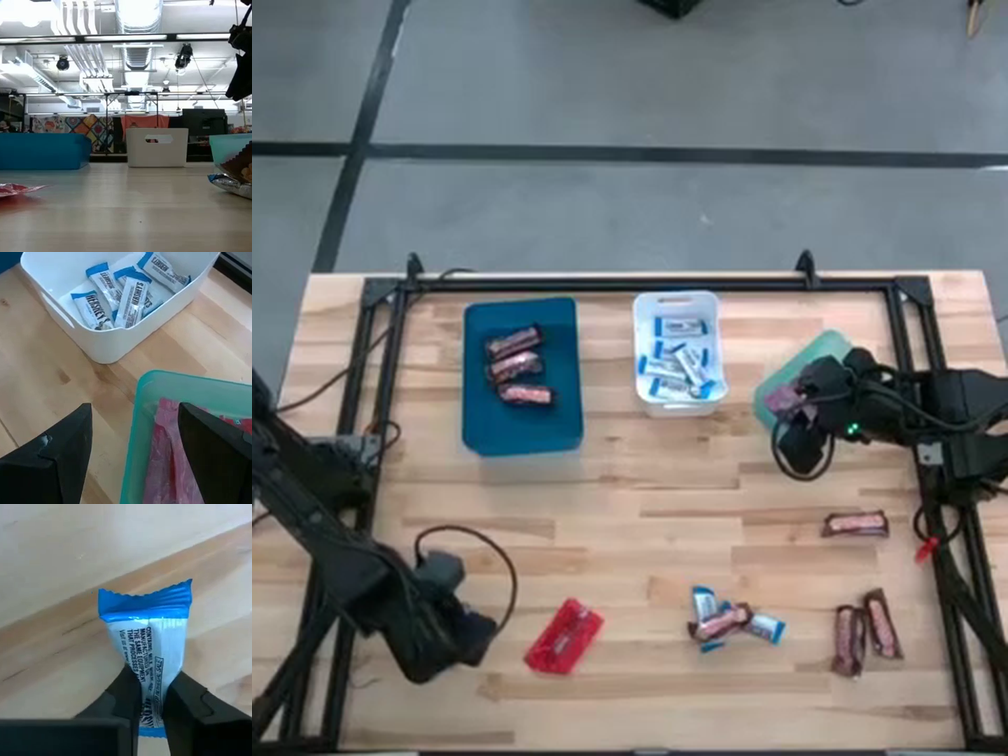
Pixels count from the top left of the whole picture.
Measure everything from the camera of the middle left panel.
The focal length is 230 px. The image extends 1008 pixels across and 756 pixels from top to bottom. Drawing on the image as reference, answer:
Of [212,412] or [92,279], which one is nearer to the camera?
[212,412]

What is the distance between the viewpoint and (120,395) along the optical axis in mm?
258

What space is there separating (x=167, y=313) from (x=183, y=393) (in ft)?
0.34

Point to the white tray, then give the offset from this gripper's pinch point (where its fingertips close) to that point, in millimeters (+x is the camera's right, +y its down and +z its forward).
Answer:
(106, 343), offset (-27, -52, 115)

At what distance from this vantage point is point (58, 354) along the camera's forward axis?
0.28m

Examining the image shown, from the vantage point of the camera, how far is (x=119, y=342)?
23.4 cm

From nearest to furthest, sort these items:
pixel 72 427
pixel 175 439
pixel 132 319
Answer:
pixel 72 427
pixel 175 439
pixel 132 319

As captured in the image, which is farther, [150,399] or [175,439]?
[150,399]

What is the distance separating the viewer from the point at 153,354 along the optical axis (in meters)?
0.28

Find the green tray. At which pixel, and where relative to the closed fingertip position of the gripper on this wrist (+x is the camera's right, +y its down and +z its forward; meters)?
(204, 388), offset (0.064, -0.008, 0.100)

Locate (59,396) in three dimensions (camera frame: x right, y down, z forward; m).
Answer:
(-0.074, 0.021, 0.255)

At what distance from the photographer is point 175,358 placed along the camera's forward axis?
0.28 metres

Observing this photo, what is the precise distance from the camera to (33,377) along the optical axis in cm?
26.3

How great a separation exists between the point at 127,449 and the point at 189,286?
0.19 meters

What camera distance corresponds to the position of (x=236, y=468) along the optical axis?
0.218 ft

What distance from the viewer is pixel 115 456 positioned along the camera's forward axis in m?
0.23

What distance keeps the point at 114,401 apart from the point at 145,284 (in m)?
0.15

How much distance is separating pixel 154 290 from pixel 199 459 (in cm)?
25.6

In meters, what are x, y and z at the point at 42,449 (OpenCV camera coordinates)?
(-0.023, 0.019, 0.062)
